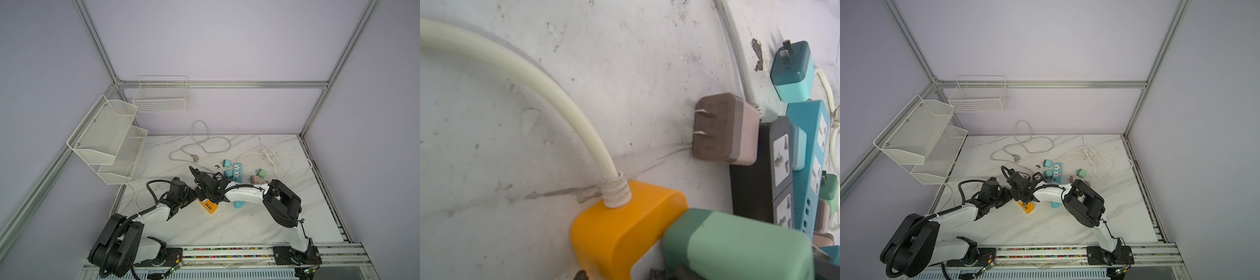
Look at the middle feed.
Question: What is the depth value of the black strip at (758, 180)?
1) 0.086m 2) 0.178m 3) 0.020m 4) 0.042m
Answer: 2

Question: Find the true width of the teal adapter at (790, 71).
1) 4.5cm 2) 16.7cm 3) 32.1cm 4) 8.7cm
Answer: 1

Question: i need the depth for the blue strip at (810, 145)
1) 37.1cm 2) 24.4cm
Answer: 2

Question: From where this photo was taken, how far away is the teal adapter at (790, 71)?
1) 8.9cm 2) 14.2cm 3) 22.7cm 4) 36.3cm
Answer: 3

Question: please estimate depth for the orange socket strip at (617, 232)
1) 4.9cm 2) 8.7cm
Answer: 2

